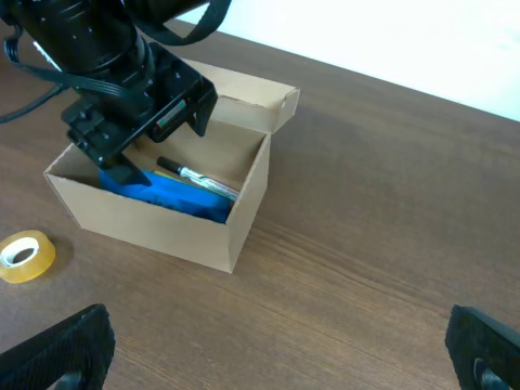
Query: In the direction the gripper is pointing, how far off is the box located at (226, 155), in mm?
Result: ~356 millimetres
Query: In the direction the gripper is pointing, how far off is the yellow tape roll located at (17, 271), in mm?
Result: ~223 millimetres
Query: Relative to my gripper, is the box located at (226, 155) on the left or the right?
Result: Left
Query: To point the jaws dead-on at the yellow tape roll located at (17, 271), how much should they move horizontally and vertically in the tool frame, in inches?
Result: Left by 11.0 inches; down by 6.1 inches
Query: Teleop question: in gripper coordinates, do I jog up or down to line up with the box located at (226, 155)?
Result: Down
